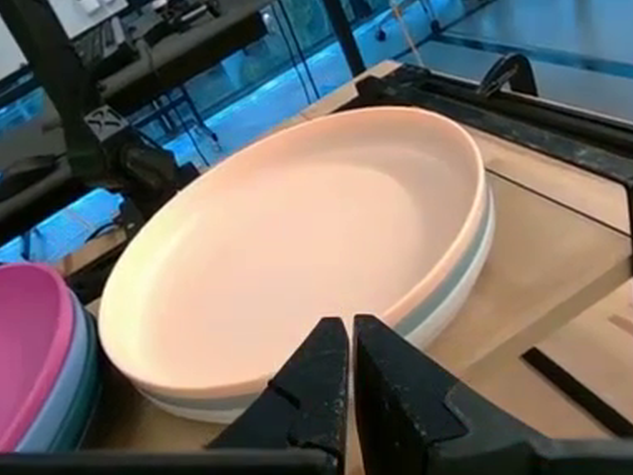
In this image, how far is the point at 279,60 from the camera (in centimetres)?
342.4

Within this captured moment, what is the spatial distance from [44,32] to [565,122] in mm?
512

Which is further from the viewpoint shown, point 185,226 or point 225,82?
point 225,82

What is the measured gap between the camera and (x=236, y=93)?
3471 millimetres

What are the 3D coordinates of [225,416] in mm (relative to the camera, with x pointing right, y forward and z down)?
(-33, 191, 64)

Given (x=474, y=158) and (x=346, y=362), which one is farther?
(x=474, y=158)

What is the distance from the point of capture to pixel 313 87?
322.1 cm

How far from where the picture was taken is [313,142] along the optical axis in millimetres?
316

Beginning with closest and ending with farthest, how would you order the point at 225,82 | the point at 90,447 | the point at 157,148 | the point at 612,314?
1. the point at 90,447
2. the point at 612,314
3. the point at 157,148
4. the point at 225,82

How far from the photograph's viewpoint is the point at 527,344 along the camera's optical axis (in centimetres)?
19.8

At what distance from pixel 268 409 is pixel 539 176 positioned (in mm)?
225

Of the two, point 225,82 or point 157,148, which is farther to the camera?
point 225,82

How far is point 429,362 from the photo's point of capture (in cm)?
8.2

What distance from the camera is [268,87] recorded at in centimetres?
350.8

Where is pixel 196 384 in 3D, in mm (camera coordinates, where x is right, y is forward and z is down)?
(-41, 184, 51)

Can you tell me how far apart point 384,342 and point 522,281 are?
13.8 centimetres

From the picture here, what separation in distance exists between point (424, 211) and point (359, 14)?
347.5cm

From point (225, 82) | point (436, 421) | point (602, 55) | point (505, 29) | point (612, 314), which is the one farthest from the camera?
point (225, 82)

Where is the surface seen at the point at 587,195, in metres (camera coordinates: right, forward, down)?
(0.116, 0.235, -0.018)

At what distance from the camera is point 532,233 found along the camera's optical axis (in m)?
0.228

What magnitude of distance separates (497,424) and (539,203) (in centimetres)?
19.5

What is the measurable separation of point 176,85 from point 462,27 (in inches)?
109.03

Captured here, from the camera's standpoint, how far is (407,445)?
0.217ft
